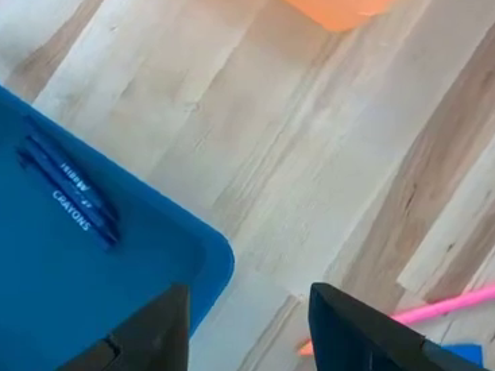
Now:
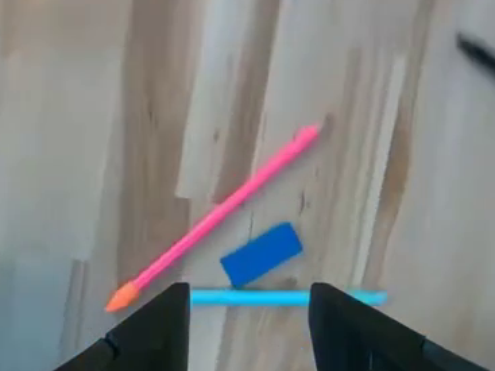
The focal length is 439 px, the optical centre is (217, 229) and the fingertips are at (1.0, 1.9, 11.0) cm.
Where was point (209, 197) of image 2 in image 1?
[422, 295]
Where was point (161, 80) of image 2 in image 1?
[429, 180]
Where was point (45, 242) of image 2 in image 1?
[275, 268]
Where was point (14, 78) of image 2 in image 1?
[317, 127]
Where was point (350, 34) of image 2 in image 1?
out of view
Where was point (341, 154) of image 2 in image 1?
out of view
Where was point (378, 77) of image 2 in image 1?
out of view
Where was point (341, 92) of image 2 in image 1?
out of view
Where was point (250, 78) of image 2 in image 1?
out of view
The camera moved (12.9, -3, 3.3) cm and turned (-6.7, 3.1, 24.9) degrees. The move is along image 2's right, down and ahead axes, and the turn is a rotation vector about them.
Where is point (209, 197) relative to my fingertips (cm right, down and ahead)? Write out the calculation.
In image 1: (422, 295)
Lens distortion: small
With the camera's turn undone = (422, 295) rotated by (6.7, -3.1, -24.9) degrees = (392, 159)
Parallax in x = 392 − 209 = 183 px
Pixels from centre = 392 − 217 = 175 px
Depth = (focal length × move right − pixels from centre × move ahead) / parallax = (439 × 12.9 − 175 × 3.3) / 183 = (5663.1 − 577.5) / 183 = 5085.6 / 183 = 27.8 cm
Right of the camera = (x − centre x) × depth / focal length = (209 − 217) × 27.8 / 439 = -0.5 cm
Down from the camera = (y − centre y) × depth / focal length = (197 − 229) × 27.8 / 439 = -2.0 cm
Offset = (right, down, depth) − fingertips = (-0.5, -2.0, 27.8) − (1.0, 1.9, 11.0) = (-1.5, -3.9, 16.8) cm
If I closed now, would that point be between the fingertips? no
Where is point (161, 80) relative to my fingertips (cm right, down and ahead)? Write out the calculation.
In image 1: (429, 180)
Lens distortion: small
With the camera's turn undone = (429, 180) rotated by (6.7, -3.1, -24.9) degrees = (356, 49)
Parallax in x = 356 − 161 = 195 px
Pixels from centre = 356 − 217 = 139 px
Depth = (focal length × move right − pixels from centre × move ahead) / parallax = (439 × 12.9 − 139 × 3.3) / 195 = (5663.1 − 458.7) / 195 = 5204.4 / 195 = 26.7 cm
Right of the camera = (x − centre x) × depth / focal length = (161 − 217) × 26.7 / 439 = -3.4 cm
Down from the camera = (y − centre y) × depth / focal length = (80 − 229) × 26.7 / 439 = -9.1 cm
Offset = (right, down, depth) − fingertips = (-3.4, -9.1, 26.7) − (1.0, 1.9, 11.0) = (-4.4, -11.0, 15.7) cm
If I closed now, would that point be between the fingertips? no
